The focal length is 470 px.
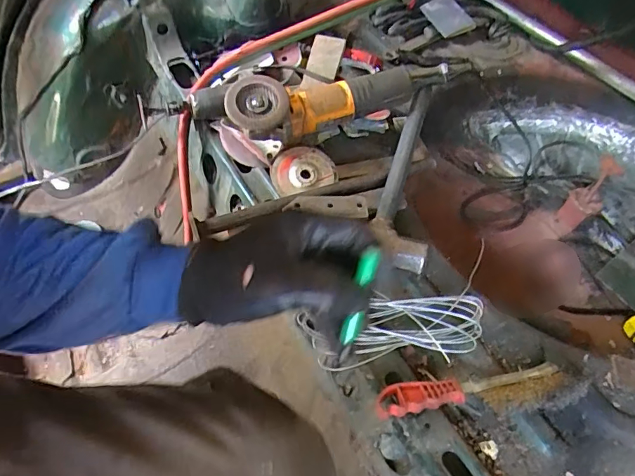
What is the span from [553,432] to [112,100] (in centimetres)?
86.7

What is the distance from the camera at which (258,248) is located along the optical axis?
0.317 metres

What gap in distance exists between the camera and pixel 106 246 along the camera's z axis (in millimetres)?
322

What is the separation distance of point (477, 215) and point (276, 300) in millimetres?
654

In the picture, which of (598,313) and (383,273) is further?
(598,313)

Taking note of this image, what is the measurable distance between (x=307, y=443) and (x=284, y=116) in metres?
0.444

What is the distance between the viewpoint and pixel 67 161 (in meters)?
0.942

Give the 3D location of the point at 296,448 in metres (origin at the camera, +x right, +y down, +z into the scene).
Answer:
(-0.014, 0.138, 0.309)

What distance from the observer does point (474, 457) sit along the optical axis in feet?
1.593

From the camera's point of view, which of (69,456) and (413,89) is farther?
(413,89)

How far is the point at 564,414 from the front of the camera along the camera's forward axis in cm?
52.3

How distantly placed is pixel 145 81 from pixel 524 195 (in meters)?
0.729

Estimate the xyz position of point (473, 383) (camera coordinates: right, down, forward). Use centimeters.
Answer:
(17.2, 16.1, 52.3)

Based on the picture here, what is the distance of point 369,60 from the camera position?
2.720 feet

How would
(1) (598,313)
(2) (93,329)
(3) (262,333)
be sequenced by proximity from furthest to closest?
(1) (598,313), (3) (262,333), (2) (93,329)

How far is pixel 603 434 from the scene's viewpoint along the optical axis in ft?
1.668

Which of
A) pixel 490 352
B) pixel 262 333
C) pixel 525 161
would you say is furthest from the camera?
pixel 525 161

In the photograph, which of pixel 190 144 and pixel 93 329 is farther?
pixel 190 144

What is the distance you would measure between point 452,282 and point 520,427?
0.191 metres

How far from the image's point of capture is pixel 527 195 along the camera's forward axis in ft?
2.811

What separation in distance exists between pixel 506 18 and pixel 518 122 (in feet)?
0.705

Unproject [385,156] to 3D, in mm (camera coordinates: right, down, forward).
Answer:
(107, -127, 740)

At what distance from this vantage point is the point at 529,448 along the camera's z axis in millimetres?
503
